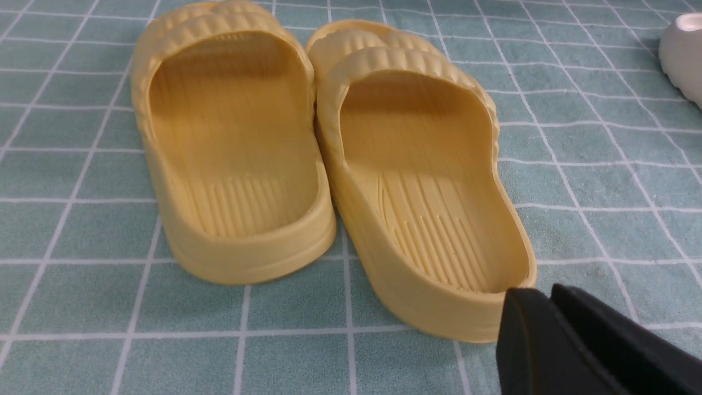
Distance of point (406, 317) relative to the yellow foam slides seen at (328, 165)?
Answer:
About 92 millimeters.
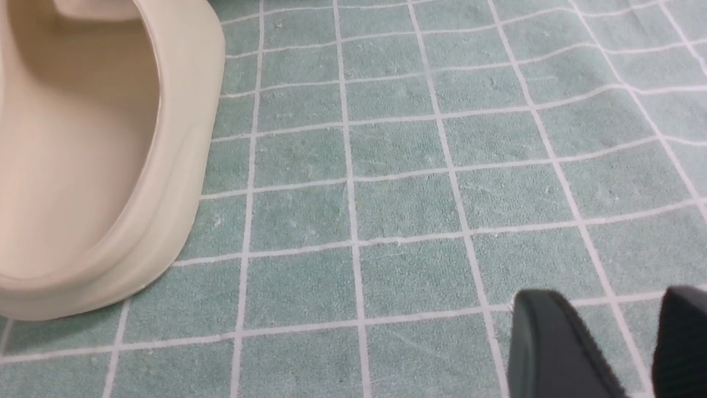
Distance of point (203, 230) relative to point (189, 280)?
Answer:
About 29 millimeters.
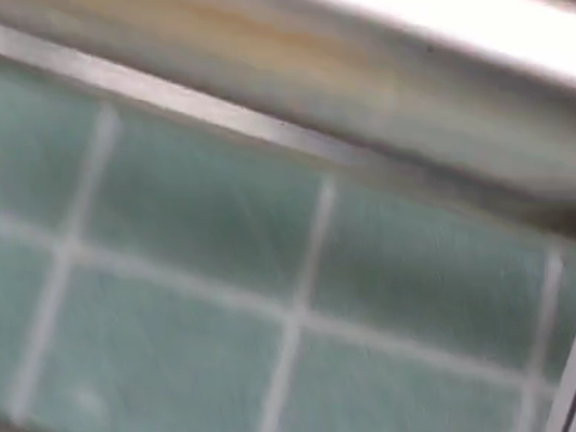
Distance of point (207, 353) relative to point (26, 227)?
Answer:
About 45 millimeters.
